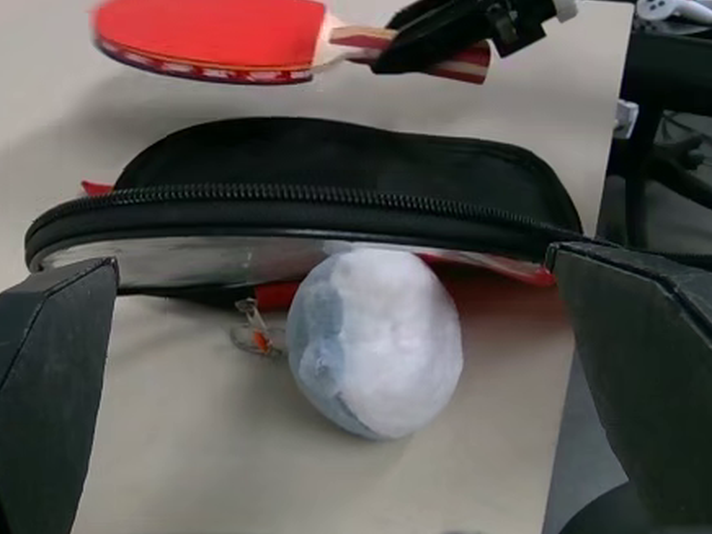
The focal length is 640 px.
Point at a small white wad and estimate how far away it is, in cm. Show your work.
Pixel: (374, 343)
Endpoints: (308, 274), (443, 409)
Size in the image = √((443 − 308)² + (409 − 274)²) = 191 px
True size ≈ 6.8 cm
Distance = focal length × true size ÷ size in the image = 640 × 6.8 ÷ 191 = 22.8 cm
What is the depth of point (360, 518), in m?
0.235
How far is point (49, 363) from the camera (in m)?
0.076
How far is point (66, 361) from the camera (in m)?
0.081
